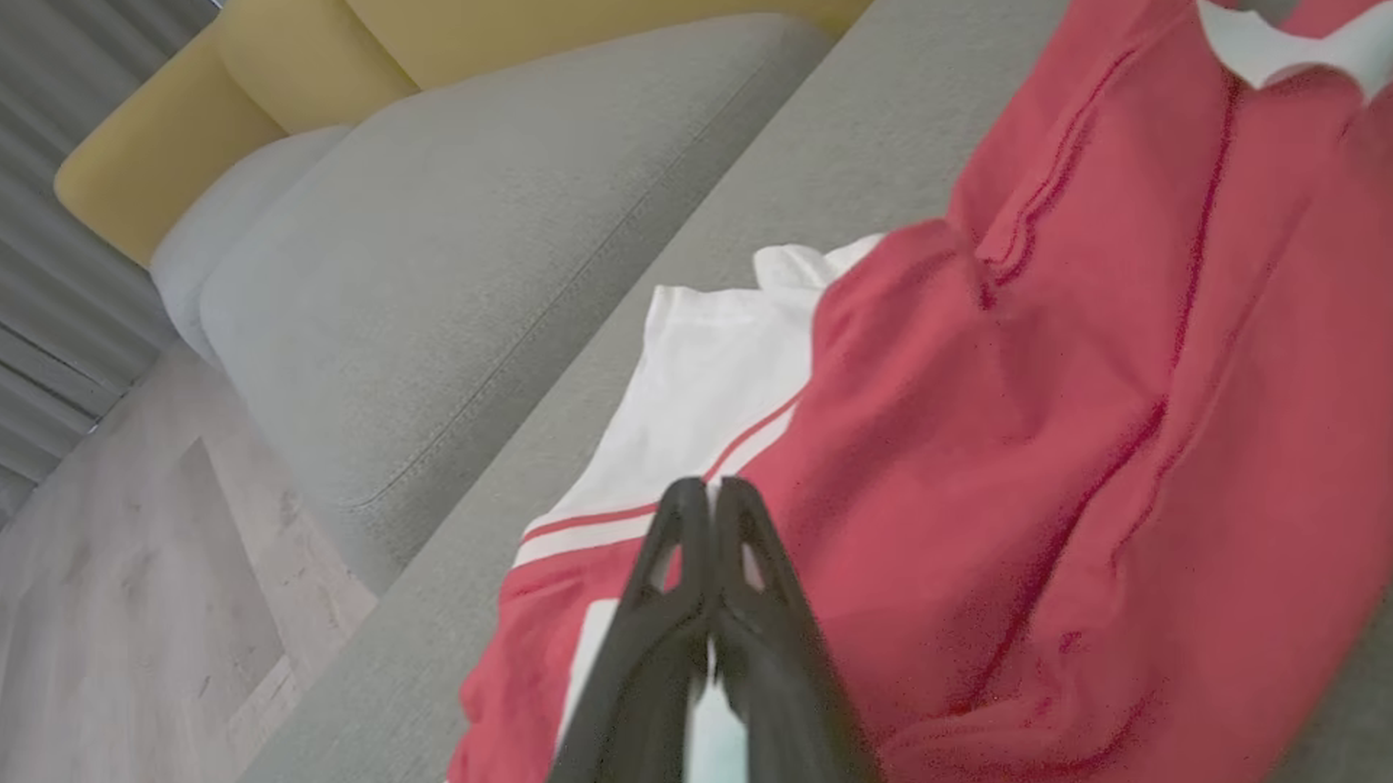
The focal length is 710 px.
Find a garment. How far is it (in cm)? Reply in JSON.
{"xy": [1086, 396], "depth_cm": 14.2}
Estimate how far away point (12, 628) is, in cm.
181.3
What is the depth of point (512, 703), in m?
0.187
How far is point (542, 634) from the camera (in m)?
0.200
